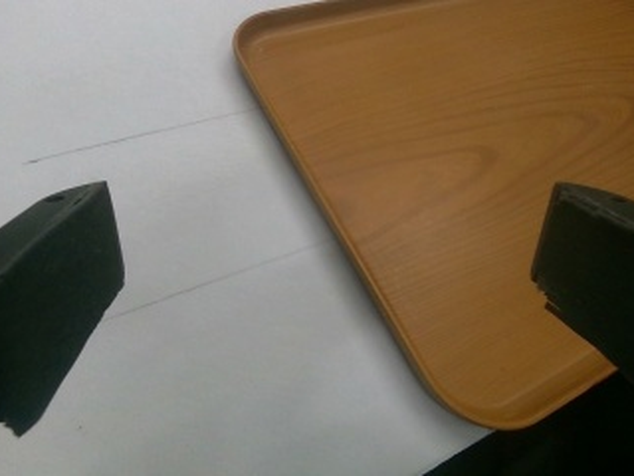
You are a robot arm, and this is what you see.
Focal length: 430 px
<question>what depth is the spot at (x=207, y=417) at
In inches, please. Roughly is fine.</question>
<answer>7in</answer>
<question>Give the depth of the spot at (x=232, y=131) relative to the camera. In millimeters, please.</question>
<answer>238mm</answer>
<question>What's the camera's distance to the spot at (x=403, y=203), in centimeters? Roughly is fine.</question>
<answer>23cm</answer>
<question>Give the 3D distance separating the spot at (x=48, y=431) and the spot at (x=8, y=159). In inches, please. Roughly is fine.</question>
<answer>5in</answer>
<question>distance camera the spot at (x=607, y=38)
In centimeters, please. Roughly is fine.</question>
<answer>34cm</answer>
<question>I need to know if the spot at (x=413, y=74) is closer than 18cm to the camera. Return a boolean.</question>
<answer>false</answer>
